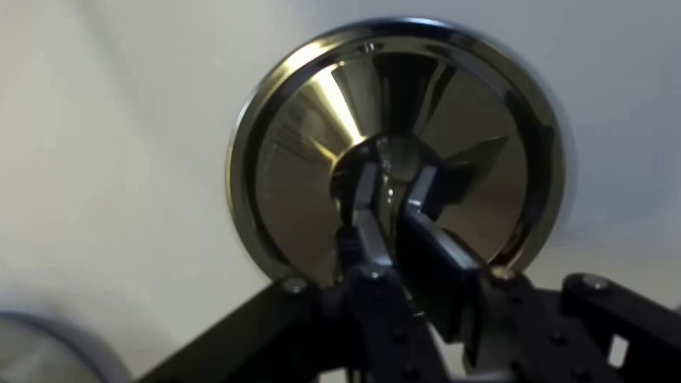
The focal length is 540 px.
> If I'm looking through this camera, how far away is the spot at pixel (534, 91)? (Unit: metres) Tell me briefly.
Close to 0.158 m.
> Give me the direct distance from the spot at pixel (7, 228) to the spot at pixel (149, 128). (Unit: metres) Tell me briefly.
Around 0.069 m.
> Which of the spot at pixel (628, 87) or the spot at pixel (7, 228) is the shorter distance from the camera? Tell me briefly.
Should be the spot at pixel (628, 87).
> Depth reading at the spot at pixel (351, 207)? (Unit: metres) Tell me briefly.
Depth: 0.169 m.
> Along the viewing direction, how far away is the spot at pixel (149, 128)? (Unit: metres) Answer in a sentence.
It's 0.169 m away.
> Distance, the spot at pixel (534, 91) to the spot at pixel (628, 87)? (Unit: metres) Tell me briefly.
Roughly 0.026 m.
> How much is the distance from the spot at pixel (540, 231) to the spot at pixel (651, 14)? (Unit: metres) Answer in a sentence.
It's about 0.066 m.
> Distance of the spot at pixel (540, 231) from the lens? (Unit: metres) Tell me briefly.
Close to 0.172 m.
